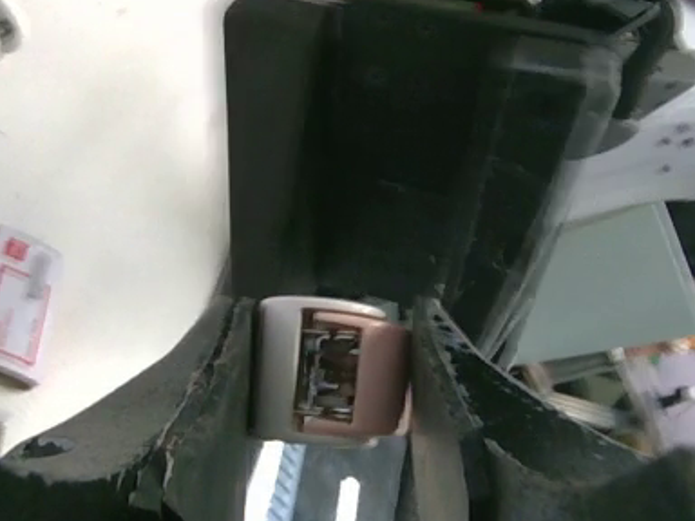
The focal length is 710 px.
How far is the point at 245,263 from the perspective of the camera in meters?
0.168

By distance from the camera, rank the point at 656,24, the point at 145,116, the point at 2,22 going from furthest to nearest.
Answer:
the point at 145,116 > the point at 2,22 > the point at 656,24

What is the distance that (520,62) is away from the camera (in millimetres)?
138

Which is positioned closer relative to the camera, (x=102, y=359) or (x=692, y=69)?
(x=692, y=69)

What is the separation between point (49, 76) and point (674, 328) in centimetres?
82.5

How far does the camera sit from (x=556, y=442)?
7.6cm

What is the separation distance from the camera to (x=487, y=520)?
0.219ft

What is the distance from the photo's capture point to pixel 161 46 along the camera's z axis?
20.64 inches

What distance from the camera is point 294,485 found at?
0.497 meters

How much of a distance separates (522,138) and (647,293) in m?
0.844

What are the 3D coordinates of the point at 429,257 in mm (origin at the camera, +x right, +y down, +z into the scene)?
(19, -1, 166)

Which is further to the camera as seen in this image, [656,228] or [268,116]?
[656,228]

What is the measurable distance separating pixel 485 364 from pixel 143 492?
0.056m

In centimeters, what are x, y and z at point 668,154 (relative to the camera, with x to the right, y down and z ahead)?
(19.9, -6.6, 43.8)

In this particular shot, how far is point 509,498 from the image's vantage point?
5.8 centimetres

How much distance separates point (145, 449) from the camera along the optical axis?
7.2cm

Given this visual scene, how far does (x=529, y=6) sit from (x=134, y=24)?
16.43 inches

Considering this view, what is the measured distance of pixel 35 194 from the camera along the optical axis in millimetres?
367

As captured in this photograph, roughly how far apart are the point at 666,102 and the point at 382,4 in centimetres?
21.1

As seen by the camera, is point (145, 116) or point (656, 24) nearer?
point (656, 24)

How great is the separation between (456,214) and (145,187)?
0.334 metres

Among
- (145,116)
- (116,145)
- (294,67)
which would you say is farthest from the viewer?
(145,116)

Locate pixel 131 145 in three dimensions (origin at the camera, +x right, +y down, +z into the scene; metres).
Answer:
(-0.140, -0.075, 0.454)
